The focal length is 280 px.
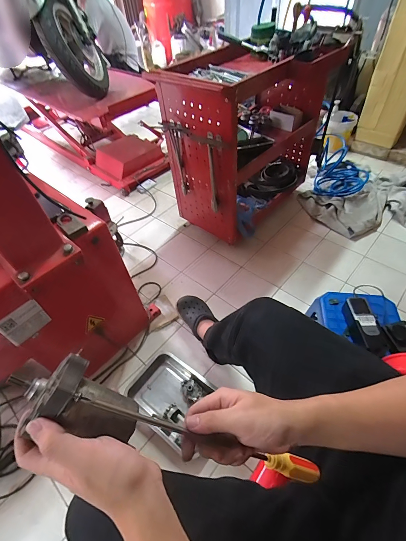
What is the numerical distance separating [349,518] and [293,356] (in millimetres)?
200

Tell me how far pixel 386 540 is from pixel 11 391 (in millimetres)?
1132

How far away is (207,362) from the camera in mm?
998

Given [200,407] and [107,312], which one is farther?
[107,312]

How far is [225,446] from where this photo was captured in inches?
11.15

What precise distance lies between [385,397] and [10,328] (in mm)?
771

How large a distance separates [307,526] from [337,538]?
3.3 centimetres

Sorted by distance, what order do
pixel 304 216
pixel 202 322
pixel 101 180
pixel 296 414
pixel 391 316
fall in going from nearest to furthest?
pixel 296 414 → pixel 391 316 → pixel 202 322 → pixel 304 216 → pixel 101 180

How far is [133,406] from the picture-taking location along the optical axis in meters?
0.274

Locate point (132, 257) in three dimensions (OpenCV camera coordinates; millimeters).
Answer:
(-358, -64, 1404)

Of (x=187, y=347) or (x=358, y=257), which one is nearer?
(x=187, y=347)

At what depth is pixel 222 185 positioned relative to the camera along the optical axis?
1.121 m

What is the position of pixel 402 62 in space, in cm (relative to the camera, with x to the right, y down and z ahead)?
(126.7, -132.2, 175.5)

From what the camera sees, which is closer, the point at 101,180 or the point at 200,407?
the point at 200,407

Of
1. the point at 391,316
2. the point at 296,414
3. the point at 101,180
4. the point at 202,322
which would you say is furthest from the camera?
the point at 101,180

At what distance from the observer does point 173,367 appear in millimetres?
991

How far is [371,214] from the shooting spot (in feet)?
4.958

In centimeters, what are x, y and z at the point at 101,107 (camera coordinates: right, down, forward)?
(-56.4, -90.9, 154.4)

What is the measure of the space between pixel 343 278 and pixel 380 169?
1.063 metres

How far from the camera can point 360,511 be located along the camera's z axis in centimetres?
32.3

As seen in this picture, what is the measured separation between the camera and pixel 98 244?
758 millimetres

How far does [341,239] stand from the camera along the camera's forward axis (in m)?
1.428

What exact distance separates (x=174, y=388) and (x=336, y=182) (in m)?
1.523
